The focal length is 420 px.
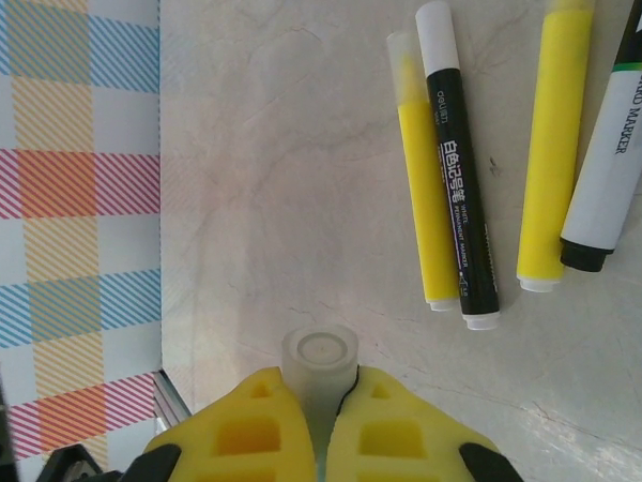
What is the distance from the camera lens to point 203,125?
43.6 cm

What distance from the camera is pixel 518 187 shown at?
17.3 centimetres

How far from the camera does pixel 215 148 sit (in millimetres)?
414

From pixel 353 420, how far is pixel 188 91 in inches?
18.28

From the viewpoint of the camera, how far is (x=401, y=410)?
0.238 ft

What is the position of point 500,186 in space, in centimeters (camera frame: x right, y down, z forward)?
(7.6, -2.3, 17.9)

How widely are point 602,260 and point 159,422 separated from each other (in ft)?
2.282

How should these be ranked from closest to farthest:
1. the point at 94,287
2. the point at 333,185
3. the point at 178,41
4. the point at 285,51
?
the point at 333,185 → the point at 285,51 → the point at 178,41 → the point at 94,287

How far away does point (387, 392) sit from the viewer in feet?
0.261

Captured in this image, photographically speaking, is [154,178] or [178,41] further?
[154,178]

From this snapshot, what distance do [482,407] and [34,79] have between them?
0.597 metres

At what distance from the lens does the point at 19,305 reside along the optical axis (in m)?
0.546

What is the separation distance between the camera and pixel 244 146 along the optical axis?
36.4 centimetres

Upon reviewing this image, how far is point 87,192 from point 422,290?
1.700 ft

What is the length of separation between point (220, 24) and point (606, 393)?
396mm

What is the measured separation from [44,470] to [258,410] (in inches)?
5.03

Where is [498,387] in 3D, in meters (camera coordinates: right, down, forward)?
(0.078, 0.065, 0.187)

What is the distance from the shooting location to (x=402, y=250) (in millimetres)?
227

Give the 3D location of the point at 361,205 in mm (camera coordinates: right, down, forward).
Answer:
(24, -21, 250)

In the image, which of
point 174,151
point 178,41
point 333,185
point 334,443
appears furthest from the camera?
point 174,151

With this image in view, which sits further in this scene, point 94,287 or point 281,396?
point 94,287

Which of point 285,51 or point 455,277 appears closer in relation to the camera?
point 455,277

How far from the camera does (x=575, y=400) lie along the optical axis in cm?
16.2
